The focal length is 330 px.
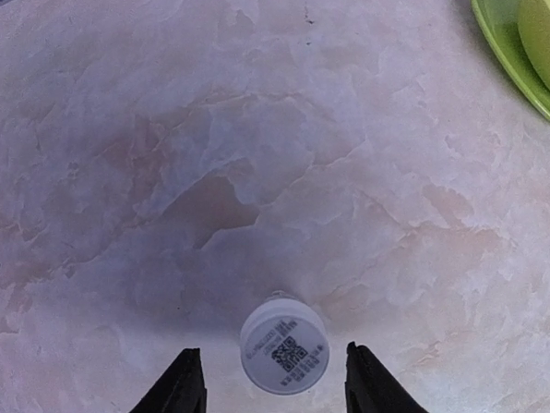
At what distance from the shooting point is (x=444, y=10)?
0.157m

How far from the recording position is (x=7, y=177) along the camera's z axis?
0.486 ft

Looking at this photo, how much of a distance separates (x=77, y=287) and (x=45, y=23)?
0.601 ft

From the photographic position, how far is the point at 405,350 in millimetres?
131

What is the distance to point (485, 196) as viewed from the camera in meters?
0.141

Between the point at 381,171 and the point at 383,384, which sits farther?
the point at 381,171

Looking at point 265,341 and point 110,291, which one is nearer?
point 265,341

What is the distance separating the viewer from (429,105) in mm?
148

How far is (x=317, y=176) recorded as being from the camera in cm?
14.4

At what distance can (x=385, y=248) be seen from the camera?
0.139 metres

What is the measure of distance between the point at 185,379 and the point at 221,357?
0.054 meters

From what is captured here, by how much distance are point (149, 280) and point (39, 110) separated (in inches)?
4.91

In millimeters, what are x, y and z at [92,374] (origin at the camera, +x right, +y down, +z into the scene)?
(-92, 85, 132)

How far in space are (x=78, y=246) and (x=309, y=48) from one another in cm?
15.4

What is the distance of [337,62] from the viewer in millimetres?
152

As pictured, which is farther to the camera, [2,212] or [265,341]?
[2,212]

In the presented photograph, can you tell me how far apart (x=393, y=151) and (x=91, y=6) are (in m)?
0.208

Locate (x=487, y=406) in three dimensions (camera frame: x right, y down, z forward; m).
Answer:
(0.113, 0.106, 0.124)

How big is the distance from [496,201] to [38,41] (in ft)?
0.978

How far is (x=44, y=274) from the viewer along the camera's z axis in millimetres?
139

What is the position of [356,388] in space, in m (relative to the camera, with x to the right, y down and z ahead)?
(0.026, 0.057, 0.090)
